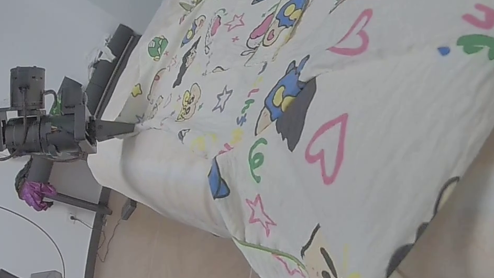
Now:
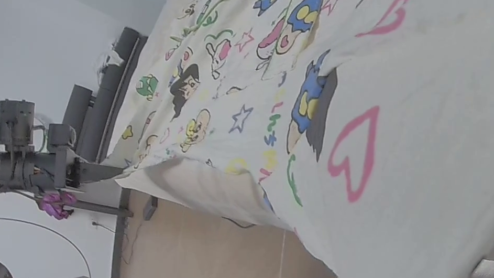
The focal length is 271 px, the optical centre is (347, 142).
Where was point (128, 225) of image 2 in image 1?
[105, 223]
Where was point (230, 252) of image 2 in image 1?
[202, 259]
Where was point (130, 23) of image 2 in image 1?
[124, 20]
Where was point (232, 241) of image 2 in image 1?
[205, 247]
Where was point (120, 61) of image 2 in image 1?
[112, 57]
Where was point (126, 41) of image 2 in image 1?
[120, 37]
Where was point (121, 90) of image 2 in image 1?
[110, 86]
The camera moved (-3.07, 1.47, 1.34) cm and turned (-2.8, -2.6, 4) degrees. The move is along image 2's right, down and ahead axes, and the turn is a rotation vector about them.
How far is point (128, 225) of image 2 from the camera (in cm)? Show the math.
Same point in image 1: (105, 223)
Lens distortion: too large to triangulate
Depth ≈ 182.5 cm
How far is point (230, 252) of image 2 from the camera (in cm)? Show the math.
Same point in image 1: (202, 259)
Lens distortion: too large to triangulate
Depth ≈ 88.2 cm
